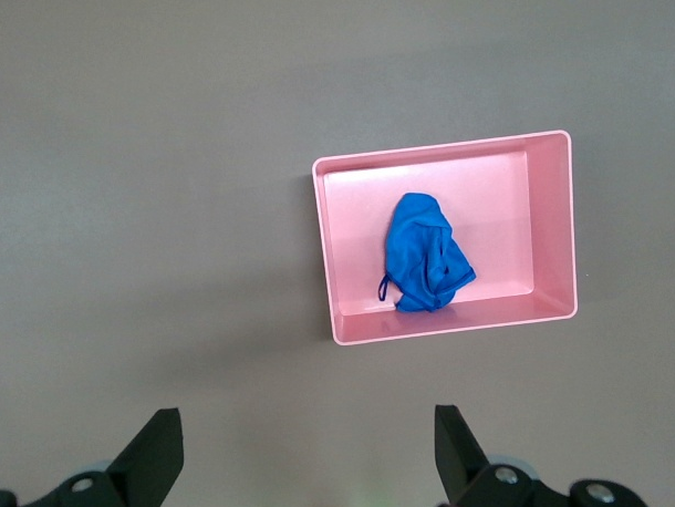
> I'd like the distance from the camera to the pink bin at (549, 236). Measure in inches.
23.1 inches
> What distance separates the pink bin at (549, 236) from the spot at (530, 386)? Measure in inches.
9.7 inches
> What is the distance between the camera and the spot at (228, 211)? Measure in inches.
24.8 inches
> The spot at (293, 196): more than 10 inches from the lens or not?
yes
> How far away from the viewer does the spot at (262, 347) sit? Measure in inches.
25.8 inches
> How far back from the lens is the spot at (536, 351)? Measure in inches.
26.0 inches
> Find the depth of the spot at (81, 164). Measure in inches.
24.4 inches
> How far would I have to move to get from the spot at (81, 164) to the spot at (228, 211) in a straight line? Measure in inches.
8.8 inches
